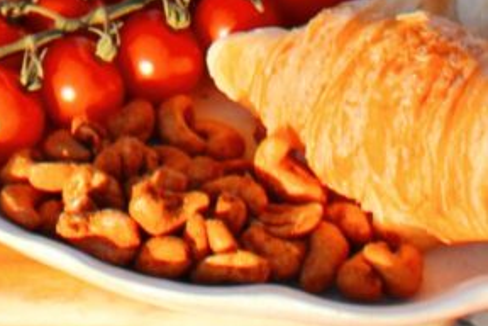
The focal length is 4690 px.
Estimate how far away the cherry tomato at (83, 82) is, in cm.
126.3
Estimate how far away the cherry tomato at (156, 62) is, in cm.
127.7
